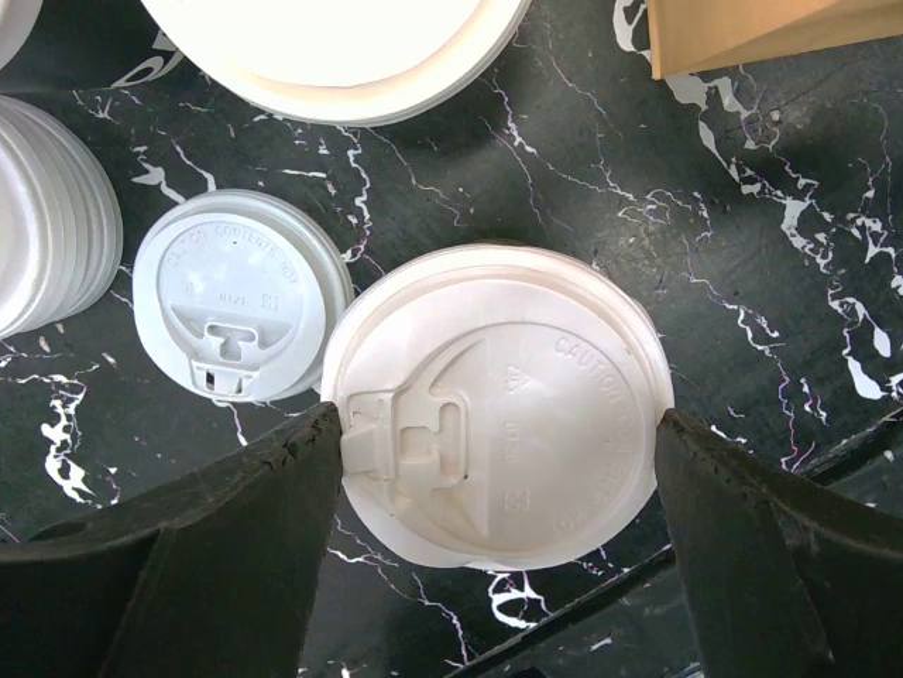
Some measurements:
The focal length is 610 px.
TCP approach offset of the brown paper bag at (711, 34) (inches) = 3.2
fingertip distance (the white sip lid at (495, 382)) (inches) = 0.5
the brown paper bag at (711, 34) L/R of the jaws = right
